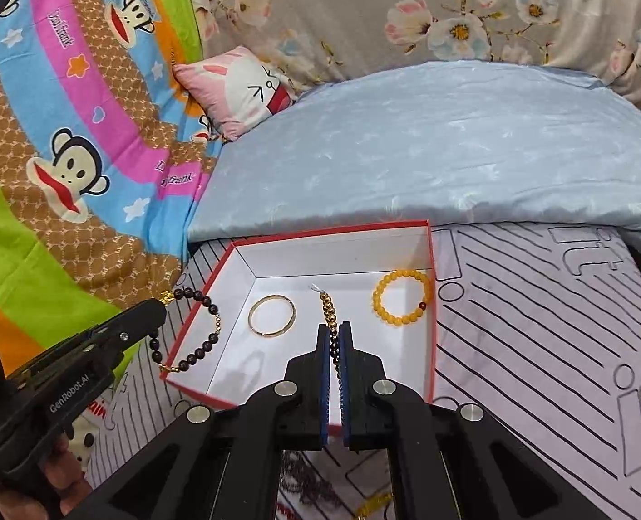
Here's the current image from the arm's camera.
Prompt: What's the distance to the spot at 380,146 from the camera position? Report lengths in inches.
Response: It's about 17.7 in away.

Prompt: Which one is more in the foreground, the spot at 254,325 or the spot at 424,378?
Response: The spot at 424,378 sits closer.

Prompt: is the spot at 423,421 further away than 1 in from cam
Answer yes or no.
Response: Yes.

